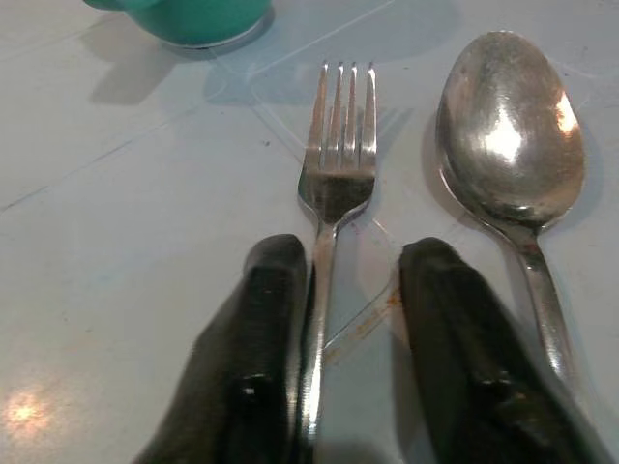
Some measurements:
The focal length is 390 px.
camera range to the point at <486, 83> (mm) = 115
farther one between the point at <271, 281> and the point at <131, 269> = point at <131, 269>
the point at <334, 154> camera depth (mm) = 126
